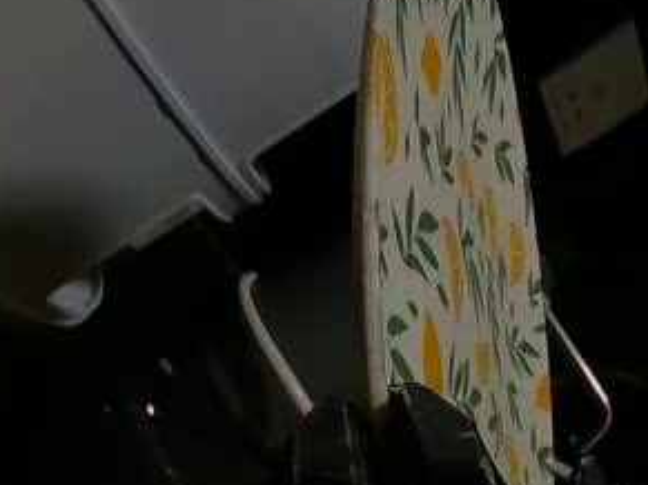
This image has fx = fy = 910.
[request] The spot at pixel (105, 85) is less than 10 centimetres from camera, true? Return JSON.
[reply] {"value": false}
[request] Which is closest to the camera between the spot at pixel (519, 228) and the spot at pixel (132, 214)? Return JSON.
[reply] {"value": "spot at pixel (519, 228)"}
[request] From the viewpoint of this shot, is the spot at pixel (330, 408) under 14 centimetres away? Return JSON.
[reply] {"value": true}
